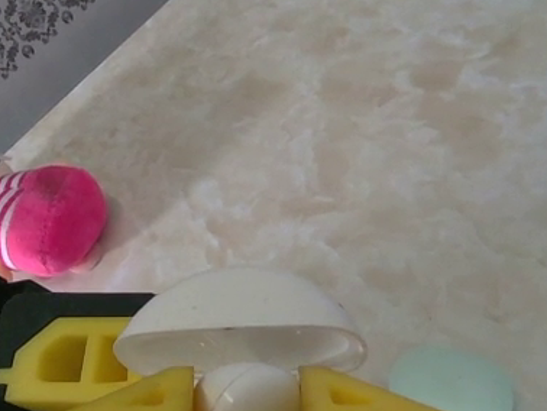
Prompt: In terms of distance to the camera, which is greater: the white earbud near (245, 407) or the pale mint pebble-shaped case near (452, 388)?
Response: The pale mint pebble-shaped case

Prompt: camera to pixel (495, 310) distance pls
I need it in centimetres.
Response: About 32.6 centimetres

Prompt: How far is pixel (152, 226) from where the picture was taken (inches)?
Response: About 17.7 inches

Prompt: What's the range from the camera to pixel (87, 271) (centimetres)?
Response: About 44.3 centimetres

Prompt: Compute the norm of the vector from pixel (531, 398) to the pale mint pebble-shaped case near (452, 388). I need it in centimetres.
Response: About 4.4 centimetres

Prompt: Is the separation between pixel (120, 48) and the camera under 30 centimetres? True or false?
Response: False

